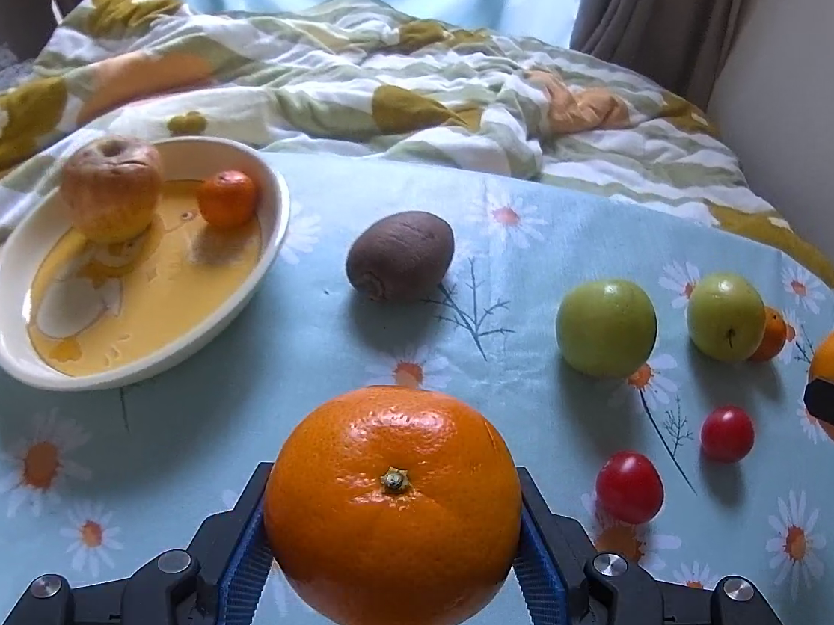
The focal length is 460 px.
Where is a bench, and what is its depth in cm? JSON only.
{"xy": [158, 498], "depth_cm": 18.0}
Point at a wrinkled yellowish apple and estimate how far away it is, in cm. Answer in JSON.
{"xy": [111, 188], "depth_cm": 20.8}
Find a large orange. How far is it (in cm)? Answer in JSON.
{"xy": [394, 513], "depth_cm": 7.8}
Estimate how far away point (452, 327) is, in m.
0.238
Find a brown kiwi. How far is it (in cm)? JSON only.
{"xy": [402, 255], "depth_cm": 22.0}
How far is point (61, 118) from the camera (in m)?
0.580
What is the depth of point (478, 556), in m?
0.078
